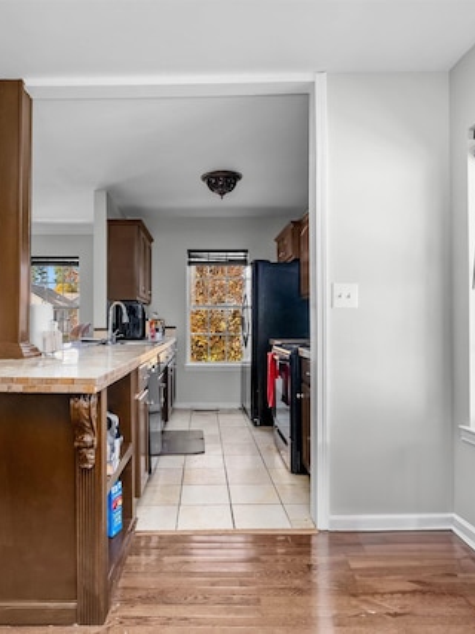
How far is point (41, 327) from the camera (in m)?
2.689
